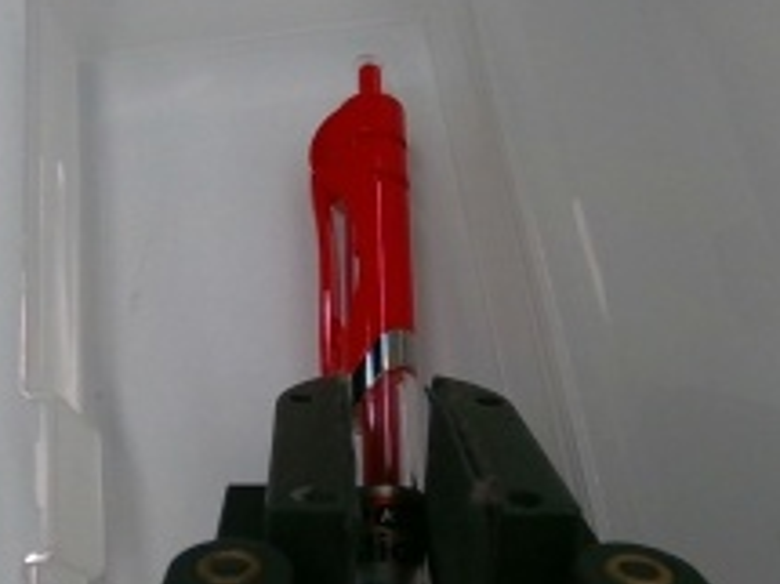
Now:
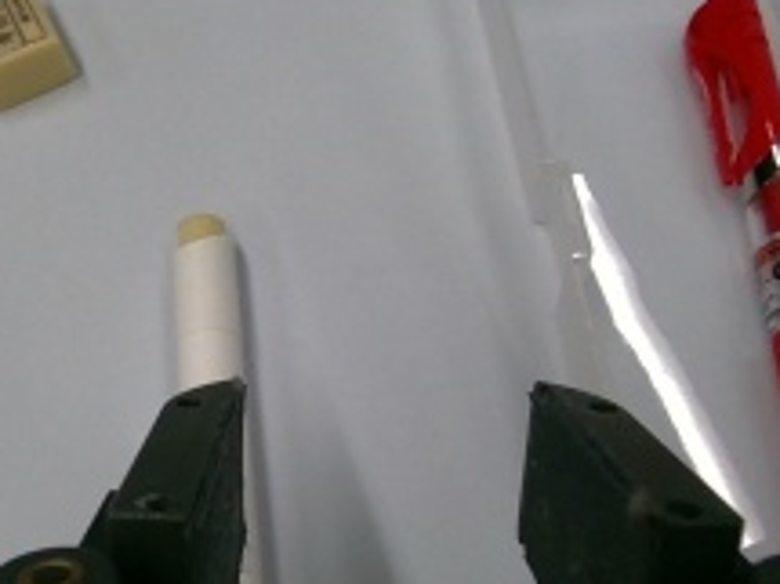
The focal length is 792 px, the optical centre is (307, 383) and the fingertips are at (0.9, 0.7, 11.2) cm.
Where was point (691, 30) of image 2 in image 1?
[315, 146]
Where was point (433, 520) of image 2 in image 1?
out of view
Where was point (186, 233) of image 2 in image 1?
out of view
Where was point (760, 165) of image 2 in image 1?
[357, 372]
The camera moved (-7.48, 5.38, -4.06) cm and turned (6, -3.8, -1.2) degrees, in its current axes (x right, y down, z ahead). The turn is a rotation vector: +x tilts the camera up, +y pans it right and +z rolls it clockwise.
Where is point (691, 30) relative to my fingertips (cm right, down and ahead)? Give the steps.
Same point in image 1: (315, 146)
Lens distortion: small
With the camera's turn undone = (315, 146) rotated by (-6, 3.8, 1.2) degrees = (371, 234)
Parallax in x = 371 − 691 = -320 px
Pixels from centre = 371 − 307 = 64 px
Depth = (focal length × move right − pixels from centre × move ahead) / parallax = (792 × (-7.48) − 64 × (-4.06)) / (-320) = (-5924.16 − (-259.84)) / (-320) = -5664.32 / (-320) = 17.7 cm
Right of the camera ≈ 8.7 cm
Down from the camera ≈ -8.0 cm
Offset = (right, down, depth) − fingertips = (8.7, -8.0, 17.7) − (0.9, 0.7, 11.2) = (7.8, -8.7, 6.5) cm
Between the fingers? no
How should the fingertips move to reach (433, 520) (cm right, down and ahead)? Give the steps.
Same point in image 1: out of view, so can't triangulate
Depth by eye ≈ 14.2 cm
Right of the camera = (x − centre x) × depth / focal length = (433 − 307) × 14.2 / 792 = 2.3 cm
Down from the camera = (y − centre y) × depth / focal length = (520 − 383) × 14.2 / 792 = 2.5 cm
Offset = (right, down, depth) − fingertips = (2.3, 2.5, 14.2) − (0.9, 0.7, 11.2) = (1.4, 1.8, 3.0) cm
Between the fingers? no
